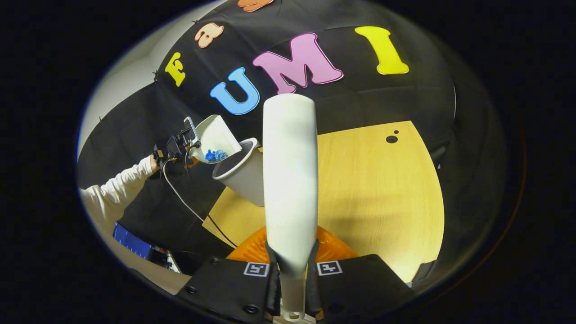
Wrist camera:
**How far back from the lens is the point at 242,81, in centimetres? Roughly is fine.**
62

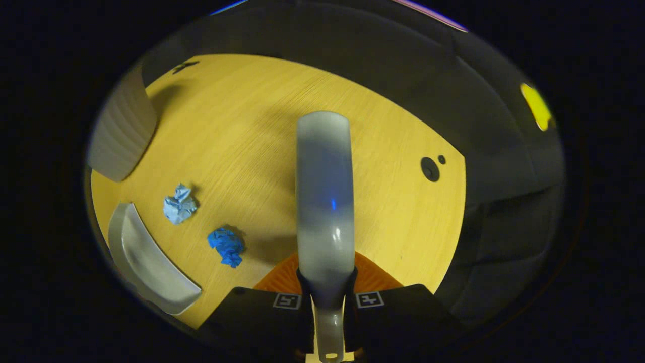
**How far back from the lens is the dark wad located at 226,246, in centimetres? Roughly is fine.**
14

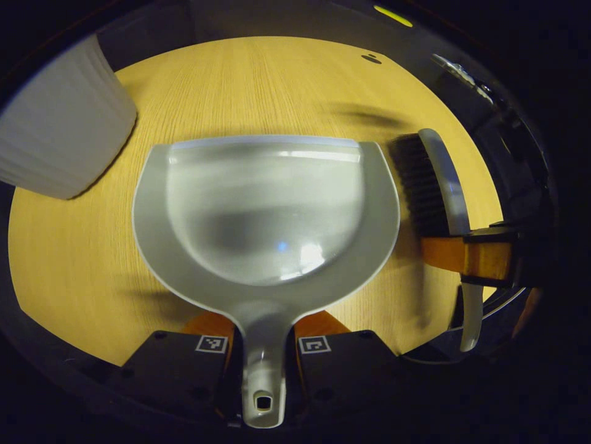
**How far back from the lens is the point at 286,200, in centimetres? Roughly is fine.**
15

